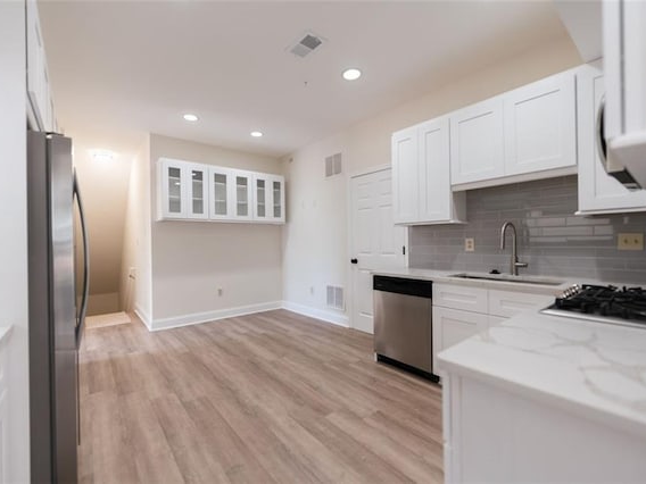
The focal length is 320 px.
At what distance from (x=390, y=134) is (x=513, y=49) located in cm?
138

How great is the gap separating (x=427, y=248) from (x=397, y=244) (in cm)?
41

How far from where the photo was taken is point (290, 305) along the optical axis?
214 inches

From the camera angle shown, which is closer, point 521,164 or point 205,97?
point 521,164

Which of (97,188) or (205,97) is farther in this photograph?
(97,188)

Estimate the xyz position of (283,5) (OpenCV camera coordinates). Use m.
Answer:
(-0.26, -1.53, 2.06)

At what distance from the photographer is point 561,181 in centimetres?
246

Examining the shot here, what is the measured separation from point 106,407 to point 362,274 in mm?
2923

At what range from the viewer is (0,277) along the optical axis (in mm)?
1259

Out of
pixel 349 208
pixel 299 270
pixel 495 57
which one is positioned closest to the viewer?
pixel 495 57

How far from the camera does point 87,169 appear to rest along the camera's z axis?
5.13 metres

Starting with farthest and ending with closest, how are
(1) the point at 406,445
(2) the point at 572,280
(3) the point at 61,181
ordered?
1. (2) the point at 572,280
2. (1) the point at 406,445
3. (3) the point at 61,181

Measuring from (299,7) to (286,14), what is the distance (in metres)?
0.11

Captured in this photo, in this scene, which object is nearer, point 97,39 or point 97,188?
point 97,39

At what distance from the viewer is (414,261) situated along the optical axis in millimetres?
3447

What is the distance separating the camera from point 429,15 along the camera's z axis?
2.21 m

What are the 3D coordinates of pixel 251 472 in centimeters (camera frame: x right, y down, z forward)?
(-38, 121, 167)

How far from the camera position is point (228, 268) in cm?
501

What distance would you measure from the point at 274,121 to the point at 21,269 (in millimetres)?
3180

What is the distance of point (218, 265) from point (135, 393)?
256 cm

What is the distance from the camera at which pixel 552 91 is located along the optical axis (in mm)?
2197

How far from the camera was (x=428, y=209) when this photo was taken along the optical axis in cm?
295

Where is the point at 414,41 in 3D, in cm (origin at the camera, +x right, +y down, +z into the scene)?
(70, -155, 249)
